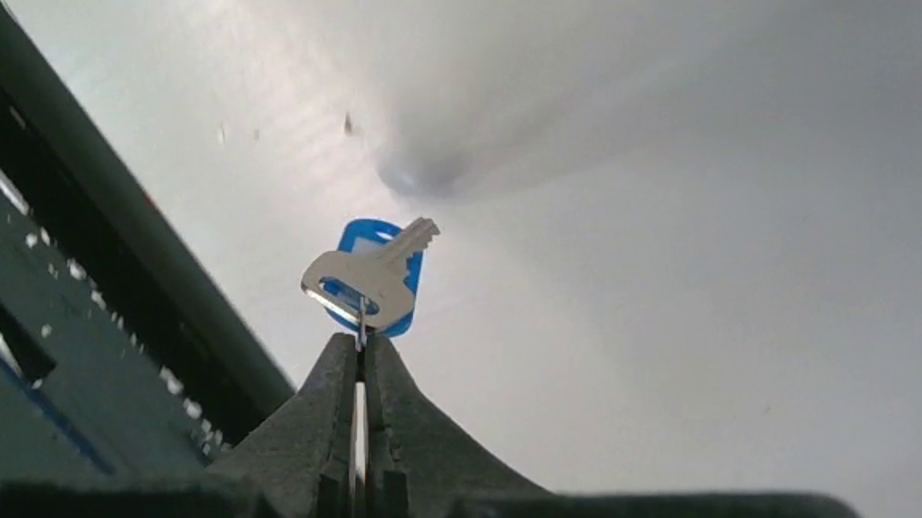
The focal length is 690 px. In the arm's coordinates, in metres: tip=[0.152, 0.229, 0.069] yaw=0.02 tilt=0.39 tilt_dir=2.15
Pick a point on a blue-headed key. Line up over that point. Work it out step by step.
Blue-headed key: pixel (349, 280)
Where the gripper would land: (405, 214)
Gap right in the image ~ -0.005 m
Gap up in the image ~ 0.008 m, after correcting for the viewing angle (in raw pixels, the point is below the landing spot)
Image right, in the arm's axes = (cos(yaw), sin(yaw)) = (cos(0.02), sin(0.02)) = (1.000, 0.020)
Image up, in the arm's axes = (-sin(yaw), cos(yaw)) = (-0.020, 1.000)
Move = gap right * image right + gap up * image up = -0.005 * (1.000, 0.020) + 0.008 * (-0.020, 1.000) = (-0.005, 0.008) m
Goal = tip + move = (0.152, 0.229) + (-0.005, 0.008) = (0.147, 0.237) m
Distance to move = sqrt((-0.005)**2 + 0.008**2) = 0.009 m
Lined up before moving (within 0.02 m)? 0.009 < 0.02, so yes
